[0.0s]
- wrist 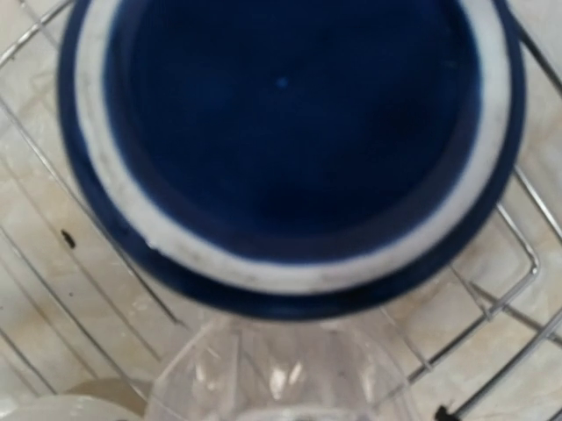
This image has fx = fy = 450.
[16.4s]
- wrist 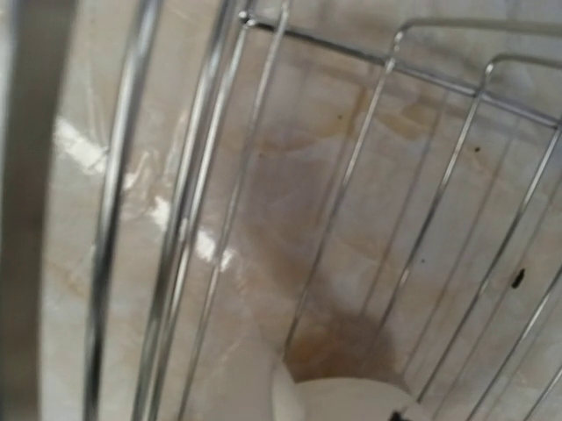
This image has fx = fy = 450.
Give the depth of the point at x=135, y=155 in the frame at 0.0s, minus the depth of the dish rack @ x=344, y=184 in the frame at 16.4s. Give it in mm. -90 mm
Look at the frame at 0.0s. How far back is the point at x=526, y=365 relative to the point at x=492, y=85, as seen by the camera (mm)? About 120 mm
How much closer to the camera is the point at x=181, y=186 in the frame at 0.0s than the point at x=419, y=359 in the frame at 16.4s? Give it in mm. 118 mm
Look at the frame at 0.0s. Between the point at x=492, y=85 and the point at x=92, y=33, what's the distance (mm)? About 64 mm
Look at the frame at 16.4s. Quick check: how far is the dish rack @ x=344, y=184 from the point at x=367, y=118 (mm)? About 24 mm
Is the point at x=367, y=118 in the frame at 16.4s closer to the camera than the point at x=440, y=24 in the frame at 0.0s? No
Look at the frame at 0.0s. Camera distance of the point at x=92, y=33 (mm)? About 64 mm
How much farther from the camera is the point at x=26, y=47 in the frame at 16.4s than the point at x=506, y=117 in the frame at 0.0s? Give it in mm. 65 mm
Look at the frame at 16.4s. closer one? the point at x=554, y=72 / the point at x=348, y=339 The point at x=554, y=72
